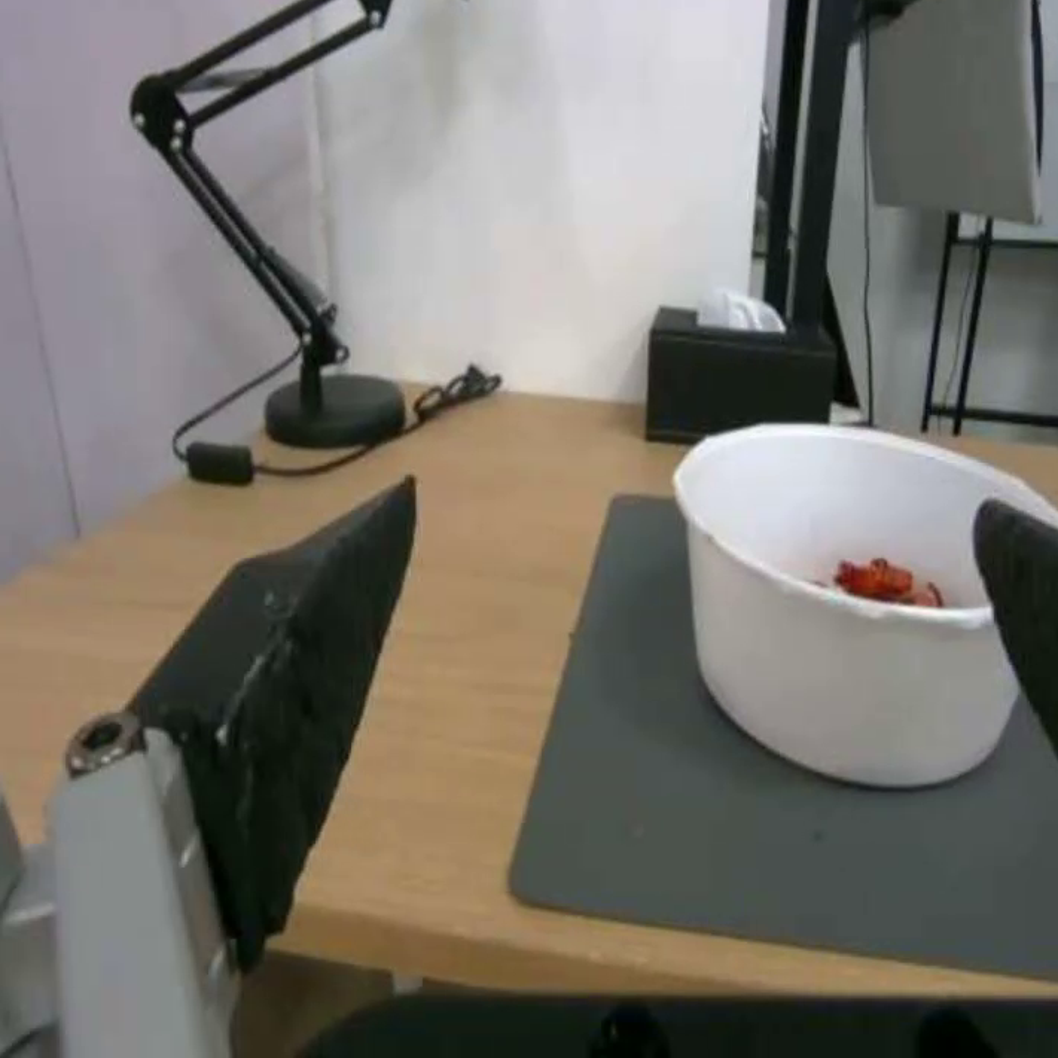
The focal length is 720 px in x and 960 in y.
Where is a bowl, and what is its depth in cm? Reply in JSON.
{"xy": [845, 612], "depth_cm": 33.6}
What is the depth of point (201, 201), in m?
0.72
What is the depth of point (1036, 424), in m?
2.92
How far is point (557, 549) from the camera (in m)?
0.59
